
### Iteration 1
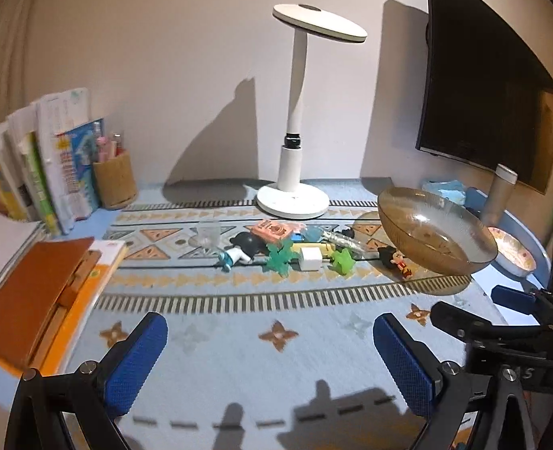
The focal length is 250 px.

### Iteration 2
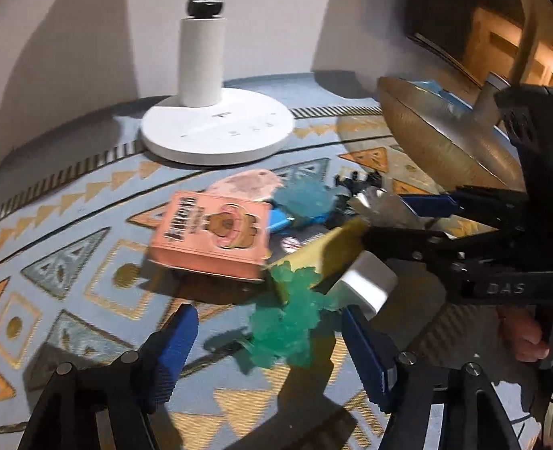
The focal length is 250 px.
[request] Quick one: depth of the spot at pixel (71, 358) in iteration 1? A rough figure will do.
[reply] 183 millimeters.
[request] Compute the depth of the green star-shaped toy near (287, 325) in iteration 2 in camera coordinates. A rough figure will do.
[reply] 101 millimeters.
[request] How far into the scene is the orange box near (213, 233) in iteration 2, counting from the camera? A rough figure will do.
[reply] 115 millimeters.
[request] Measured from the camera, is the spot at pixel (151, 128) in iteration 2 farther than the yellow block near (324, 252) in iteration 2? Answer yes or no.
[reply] Yes.
